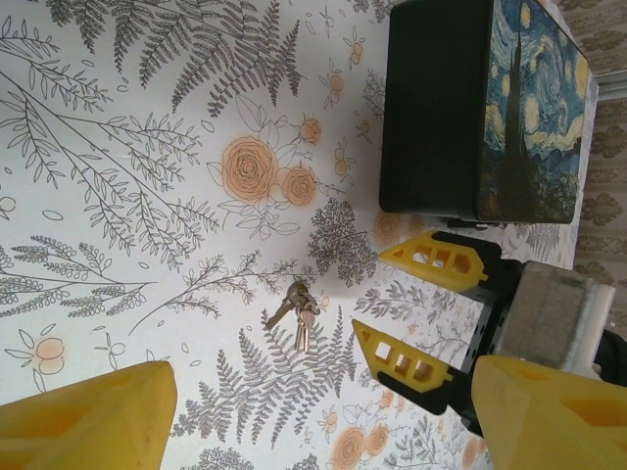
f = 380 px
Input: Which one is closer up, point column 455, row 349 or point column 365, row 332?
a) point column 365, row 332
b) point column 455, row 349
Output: a
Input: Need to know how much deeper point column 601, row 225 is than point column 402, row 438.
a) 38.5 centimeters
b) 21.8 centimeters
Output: a
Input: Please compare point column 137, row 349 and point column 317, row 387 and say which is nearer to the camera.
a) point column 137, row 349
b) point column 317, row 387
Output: a
